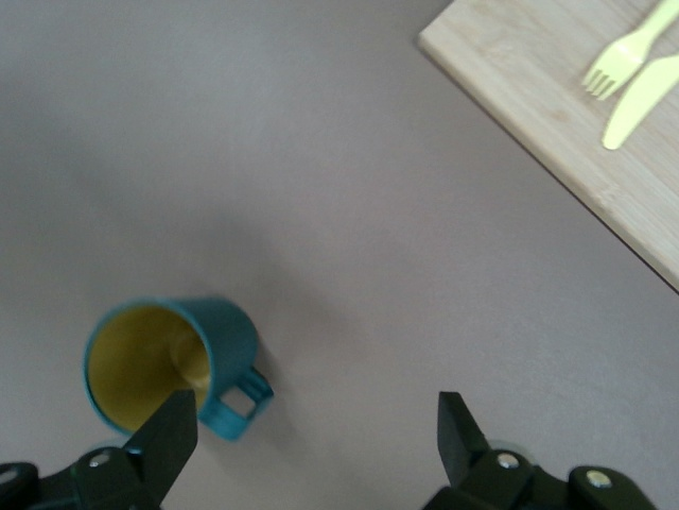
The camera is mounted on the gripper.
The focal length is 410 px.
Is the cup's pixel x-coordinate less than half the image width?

yes

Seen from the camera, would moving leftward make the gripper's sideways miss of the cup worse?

no

